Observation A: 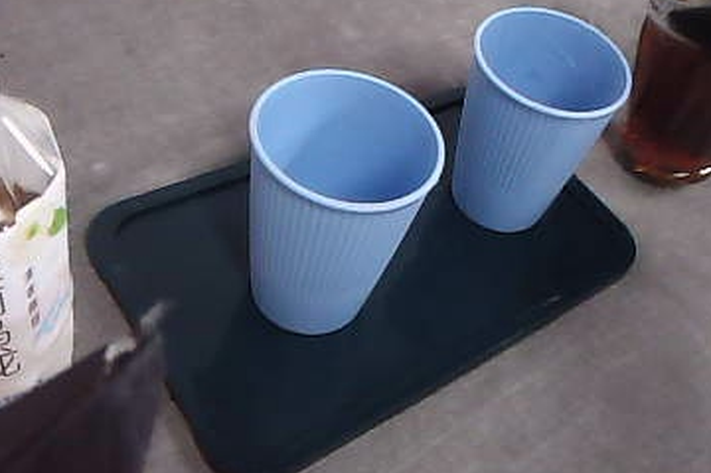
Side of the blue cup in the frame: right.
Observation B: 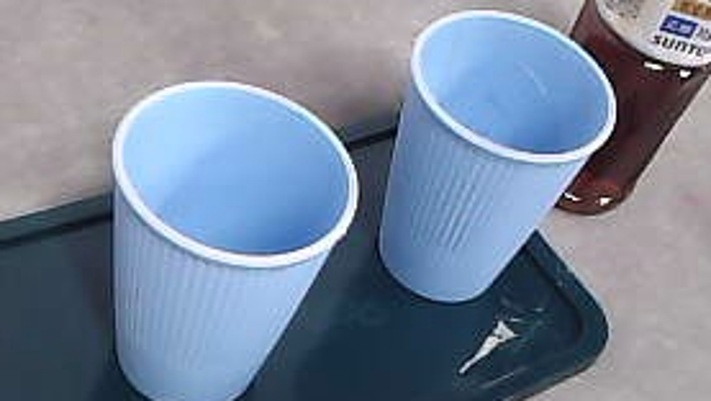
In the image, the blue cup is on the right.
